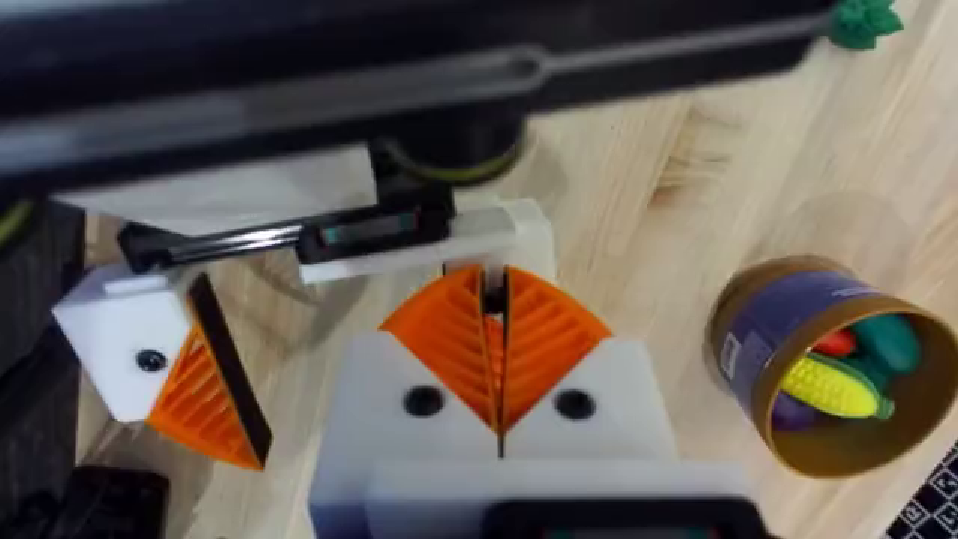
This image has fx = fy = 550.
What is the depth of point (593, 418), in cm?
13.6
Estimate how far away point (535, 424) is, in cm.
13.5
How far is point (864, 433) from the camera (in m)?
0.409
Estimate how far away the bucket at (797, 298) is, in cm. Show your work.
True size ≈ 13.6 cm
Edge pixels: (778, 457), (870, 286)
Apparent size = √((870 - 778)² + (457 - 286)²) = 194 px
Depth = focal length × true size / apparent size = 550 × 13.6 / 194 = 38.6 cm
